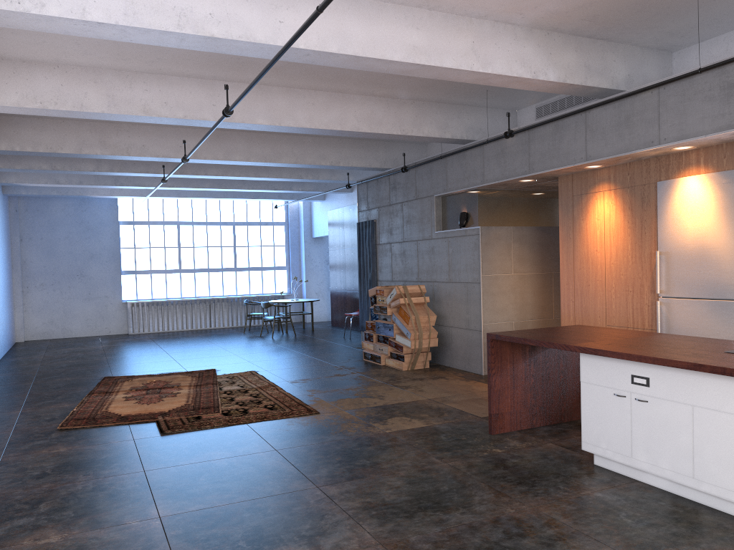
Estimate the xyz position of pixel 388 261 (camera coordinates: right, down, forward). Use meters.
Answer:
(-0.10, -0.52, 11.76)

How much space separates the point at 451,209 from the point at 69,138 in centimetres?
593

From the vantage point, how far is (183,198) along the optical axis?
16.0m

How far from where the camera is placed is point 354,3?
5528mm

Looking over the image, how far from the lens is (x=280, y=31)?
524 centimetres

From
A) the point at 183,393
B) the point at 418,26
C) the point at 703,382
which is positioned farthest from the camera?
the point at 183,393

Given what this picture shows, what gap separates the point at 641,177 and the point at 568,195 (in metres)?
1.17

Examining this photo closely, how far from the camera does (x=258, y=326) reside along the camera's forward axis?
18001 mm

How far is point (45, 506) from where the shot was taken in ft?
14.6

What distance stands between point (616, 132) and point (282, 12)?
3.65 metres

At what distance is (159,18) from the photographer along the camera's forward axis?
190 inches

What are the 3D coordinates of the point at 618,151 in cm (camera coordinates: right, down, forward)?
(237, -145, 671)

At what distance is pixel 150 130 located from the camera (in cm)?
1016

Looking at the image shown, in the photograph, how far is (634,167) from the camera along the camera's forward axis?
7.14m

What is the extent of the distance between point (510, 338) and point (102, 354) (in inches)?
388

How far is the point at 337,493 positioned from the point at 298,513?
416mm

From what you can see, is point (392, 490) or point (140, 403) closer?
point (392, 490)

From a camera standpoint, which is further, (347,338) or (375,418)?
(347,338)

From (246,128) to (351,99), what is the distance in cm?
147

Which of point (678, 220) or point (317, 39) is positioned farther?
point (678, 220)

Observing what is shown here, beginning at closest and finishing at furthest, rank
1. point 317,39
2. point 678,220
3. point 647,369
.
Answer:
point 647,369 → point 317,39 → point 678,220

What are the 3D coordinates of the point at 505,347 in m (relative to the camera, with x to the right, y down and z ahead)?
(1.06, 0.56, 6.02)

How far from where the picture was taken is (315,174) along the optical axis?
13.3 m
